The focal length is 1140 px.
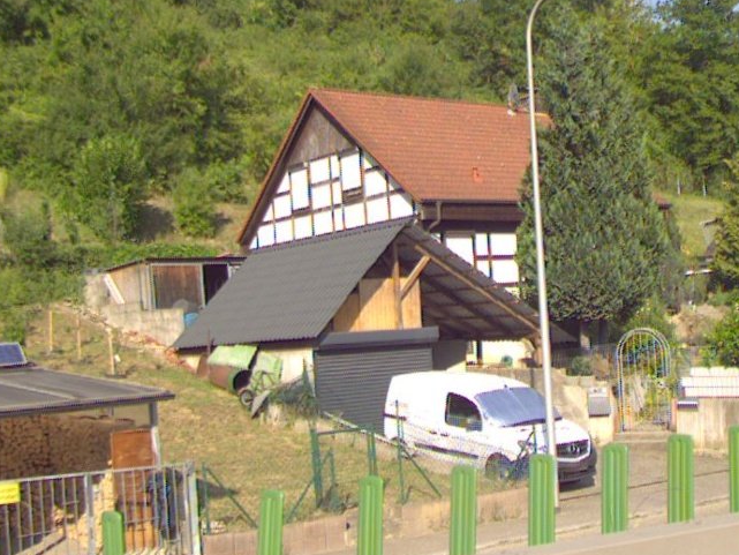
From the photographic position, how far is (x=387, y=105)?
3585 cm

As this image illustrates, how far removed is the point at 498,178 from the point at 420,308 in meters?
7.33

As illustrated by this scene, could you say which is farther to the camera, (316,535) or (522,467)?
(522,467)

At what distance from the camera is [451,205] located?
104ft

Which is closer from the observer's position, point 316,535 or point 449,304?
point 316,535

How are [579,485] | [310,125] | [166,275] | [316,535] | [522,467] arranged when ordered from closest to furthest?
1. [316,535]
2. [522,467]
3. [579,485]
4. [166,275]
5. [310,125]

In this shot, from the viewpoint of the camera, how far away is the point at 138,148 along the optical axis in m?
46.4

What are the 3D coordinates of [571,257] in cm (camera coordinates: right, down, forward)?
(429, -39, 2410)

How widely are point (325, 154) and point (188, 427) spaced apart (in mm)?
15797

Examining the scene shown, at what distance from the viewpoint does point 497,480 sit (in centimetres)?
1651

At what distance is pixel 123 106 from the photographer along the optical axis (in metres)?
47.0

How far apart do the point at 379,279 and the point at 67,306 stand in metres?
11.6

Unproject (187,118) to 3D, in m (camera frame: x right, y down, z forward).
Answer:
(-7.96, -6.72, 51.33)

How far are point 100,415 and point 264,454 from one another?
4210mm

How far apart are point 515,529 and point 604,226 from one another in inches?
444

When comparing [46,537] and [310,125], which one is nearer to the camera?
[46,537]

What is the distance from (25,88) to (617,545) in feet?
121

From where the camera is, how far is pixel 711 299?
131 feet

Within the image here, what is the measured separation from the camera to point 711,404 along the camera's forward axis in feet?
76.1

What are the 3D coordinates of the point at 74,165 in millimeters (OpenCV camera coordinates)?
(-10212, -3690, 40466)

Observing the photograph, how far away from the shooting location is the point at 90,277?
3128cm

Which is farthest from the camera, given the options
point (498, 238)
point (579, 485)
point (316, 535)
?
point (498, 238)

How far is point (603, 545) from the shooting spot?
45.4ft
